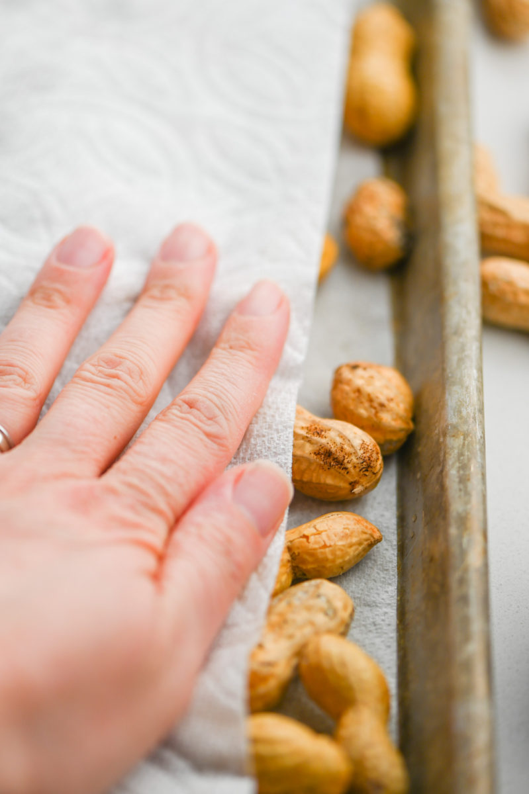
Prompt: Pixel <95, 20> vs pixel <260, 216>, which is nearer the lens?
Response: pixel <260, 216>

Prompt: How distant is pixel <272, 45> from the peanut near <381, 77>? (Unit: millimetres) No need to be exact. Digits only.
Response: 29

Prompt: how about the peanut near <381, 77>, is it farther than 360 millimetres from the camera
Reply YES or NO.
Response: NO

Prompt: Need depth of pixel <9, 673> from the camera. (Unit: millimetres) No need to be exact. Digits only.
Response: 110

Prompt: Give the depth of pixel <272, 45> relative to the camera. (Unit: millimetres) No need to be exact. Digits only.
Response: 218

